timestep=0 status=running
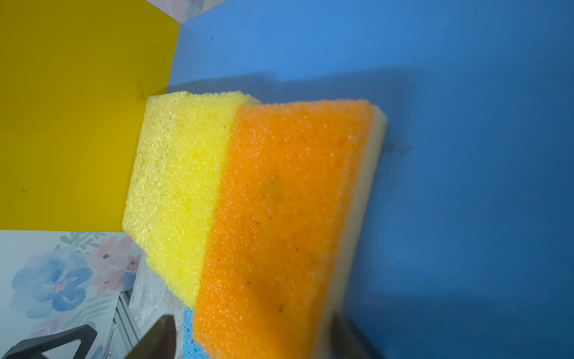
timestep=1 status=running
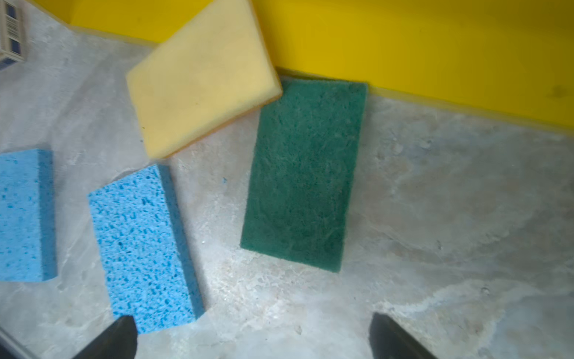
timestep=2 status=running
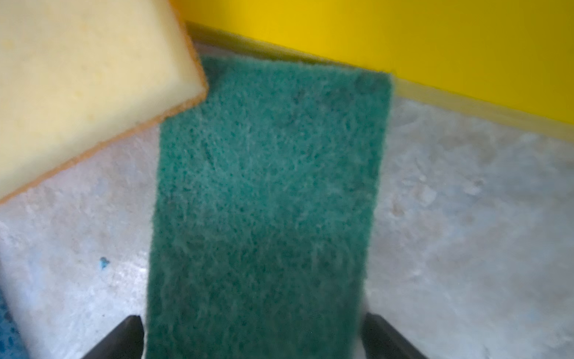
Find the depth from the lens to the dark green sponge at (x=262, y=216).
0.076 m or so.

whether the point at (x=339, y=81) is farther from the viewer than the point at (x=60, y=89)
yes

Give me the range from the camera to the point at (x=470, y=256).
0.104 m.

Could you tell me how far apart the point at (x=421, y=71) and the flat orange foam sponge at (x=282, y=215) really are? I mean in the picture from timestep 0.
approx 0.068 m

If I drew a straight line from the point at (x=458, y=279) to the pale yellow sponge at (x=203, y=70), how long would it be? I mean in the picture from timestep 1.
About 0.212 m.

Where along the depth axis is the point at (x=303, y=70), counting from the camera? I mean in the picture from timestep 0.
0.130 m.

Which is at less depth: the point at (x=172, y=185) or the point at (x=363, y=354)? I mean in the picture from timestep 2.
It's the point at (x=172, y=185).

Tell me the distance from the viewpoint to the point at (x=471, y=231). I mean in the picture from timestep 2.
Around 0.103 m.

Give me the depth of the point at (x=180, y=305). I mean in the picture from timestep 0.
Looks like 0.404 m.

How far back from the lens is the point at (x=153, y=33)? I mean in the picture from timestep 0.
Close to 0.217 m.

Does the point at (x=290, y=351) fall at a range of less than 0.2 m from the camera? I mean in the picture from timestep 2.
yes

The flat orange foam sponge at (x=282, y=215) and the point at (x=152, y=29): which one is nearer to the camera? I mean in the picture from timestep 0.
The flat orange foam sponge at (x=282, y=215) is the nearer one.

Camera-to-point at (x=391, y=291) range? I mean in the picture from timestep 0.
Estimated at 0.089 m.

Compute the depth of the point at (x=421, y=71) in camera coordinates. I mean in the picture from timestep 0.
The camera is 0.094 m from the point at (x=421, y=71).

